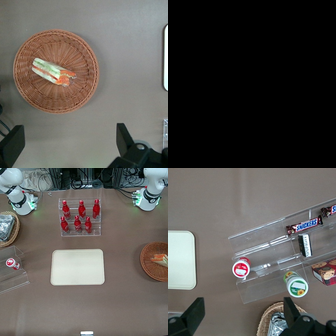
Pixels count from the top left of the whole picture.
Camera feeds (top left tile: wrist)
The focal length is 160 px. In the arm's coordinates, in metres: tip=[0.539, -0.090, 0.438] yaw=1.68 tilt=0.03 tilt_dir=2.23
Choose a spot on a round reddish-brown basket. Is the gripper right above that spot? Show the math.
Round reddish-brown basket: pixel (79, 50)
Where the gripper would land: (85, 69)
Offset right in the picture ≈ -0.020 m
Offset up in the picture ≈ 0.070 m
Picture right, in the arm's axes = (cos(yaw), sin(yaw)) = (cos(1.68), sin(1.68)) = (-0.109, 0.994)
Picture up, in the arm's axes = (-sin(yaw), cos(yaw)) = (-0.994, -0.109)
Move = offset right · picture right + offset up · picture up = -0.020 · (-0.109, 0.994) + 0.070 · (-0.994, -0.109) = (-0.067, -0.028) m
Goal = tip + move = (0.539, -0.090) + (-0.067, -0.028) = (0.472, -0.118) m
Length of the move = √((-0.067)² + (-0.028)²) = 0.073 m
Lined up (within 0.02 m)? 0.073 ≥ 0.02, so no
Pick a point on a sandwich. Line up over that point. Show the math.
Sandwich: pixel (53, 72)
Where the gripper would land: (85, 69)
Offset right in the picture ≈ -0.095 m
Offset up in the picture ≈ 0.008 m
Picture right, in the arm's axes = (cos(yaw), sin(yaw)) = (cos(1.68), sin(1.68)) = (-0.109, 0.994)
Picture up, in the arm's axes = (-sin(yaw), cos(yaw)) = (-0.994, -0.109)
Move = offset right · picture right + offset up · picture up = -0.095 · (-0.109, 0.994) + 0.008 · (-0.994, -0.109) = (0.002, -0.095) m
Goal = tip + move = (0.539, -0.090) + (0.002, -0.095) = (0.541, -0.185) m
Length of the move = √(0.002² + (-0.095)²) = 0.095 m
Lined up before the move (within 0.02 m)? 0.095 ≥ 0.02, so no
